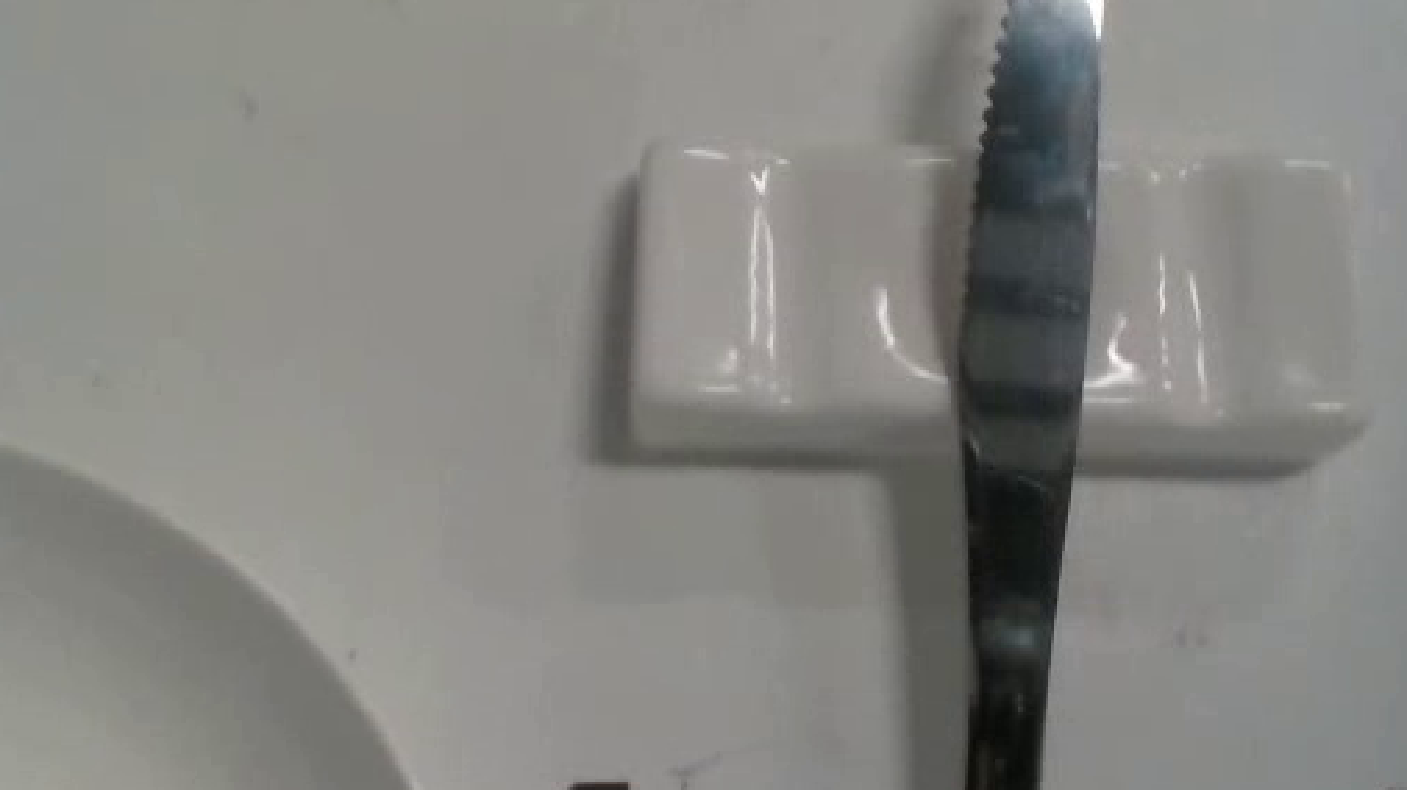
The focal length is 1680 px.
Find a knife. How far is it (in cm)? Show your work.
Pixel: (1027, 307)
Opposite edges: (966, 489), (1069, 497)
Apparent size = sqrt((1069 - 966)**2 + (497 - 489)**2) = 103 px
True size ~ 1.4 cm
Distance from the camera = focal length * true size / apparent size = 1680 * 1.4 / 103 = 22.8 cm
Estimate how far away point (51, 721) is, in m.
0.230
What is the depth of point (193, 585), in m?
0.219
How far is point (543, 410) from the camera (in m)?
0.247
